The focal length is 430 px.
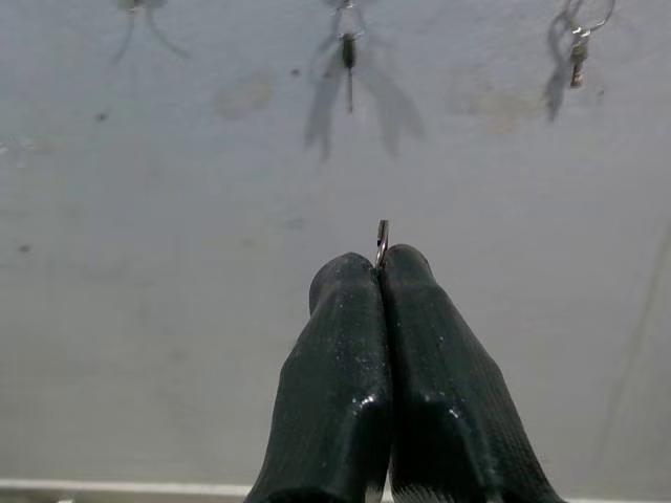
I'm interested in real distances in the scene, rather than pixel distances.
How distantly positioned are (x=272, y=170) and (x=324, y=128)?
8.2cm

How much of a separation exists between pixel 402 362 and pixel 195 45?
1.567 ft

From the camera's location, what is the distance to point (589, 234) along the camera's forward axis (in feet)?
1.719

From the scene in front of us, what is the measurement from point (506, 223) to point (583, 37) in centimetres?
21.3

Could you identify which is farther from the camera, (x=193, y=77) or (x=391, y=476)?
(x=193, y=77)

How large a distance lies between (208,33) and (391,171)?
9.83 inches

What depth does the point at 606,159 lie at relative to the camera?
479 millimetres

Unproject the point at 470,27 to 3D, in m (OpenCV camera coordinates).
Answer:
(0.141, -0.220, 0.427)

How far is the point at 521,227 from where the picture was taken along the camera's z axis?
52.5 cm

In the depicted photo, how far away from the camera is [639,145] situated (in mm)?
468

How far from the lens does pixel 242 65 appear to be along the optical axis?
458 millimetres

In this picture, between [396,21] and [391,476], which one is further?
[396,21]

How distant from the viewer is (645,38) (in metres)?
0.419

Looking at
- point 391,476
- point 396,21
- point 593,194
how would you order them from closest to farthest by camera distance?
point 391,476 → point 396,21 → point 593,194

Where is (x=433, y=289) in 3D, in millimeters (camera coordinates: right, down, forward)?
(19, 8, 78)

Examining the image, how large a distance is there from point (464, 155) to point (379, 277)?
436mm

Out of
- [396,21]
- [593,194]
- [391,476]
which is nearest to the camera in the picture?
[391,476]

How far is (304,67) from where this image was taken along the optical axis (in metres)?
0.454

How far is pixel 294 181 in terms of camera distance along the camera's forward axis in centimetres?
51.7

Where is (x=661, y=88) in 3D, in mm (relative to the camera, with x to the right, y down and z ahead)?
(346, -162, 439)

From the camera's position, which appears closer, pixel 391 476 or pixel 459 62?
pixel 391 476

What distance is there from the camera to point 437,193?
510 millimetres

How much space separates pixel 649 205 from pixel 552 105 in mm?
183
